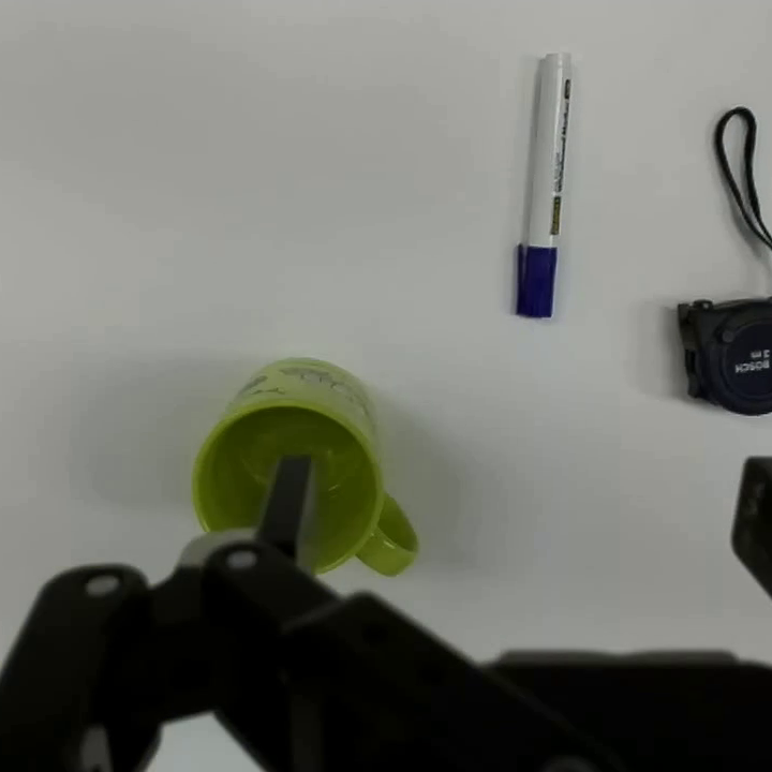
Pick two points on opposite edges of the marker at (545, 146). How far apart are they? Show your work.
Actual span ≈ 13.4 cm
Edges: (532, 318), (553, 54)
Apparent span = sqrt((553 - 532)^2 + (318 - 54)^2) = 265 px
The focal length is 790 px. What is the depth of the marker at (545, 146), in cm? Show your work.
Depth = focal length * actual span / apparent span = 790 * 13.4 / 265 = 39.9 cm
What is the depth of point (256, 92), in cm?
39.8
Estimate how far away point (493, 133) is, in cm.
40.6
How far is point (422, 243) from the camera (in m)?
0.419
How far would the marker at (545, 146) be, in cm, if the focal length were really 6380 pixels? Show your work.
Depth = focal length * actual span / apparent span = 6380 * 13.4 / 265 = 322.6 cm
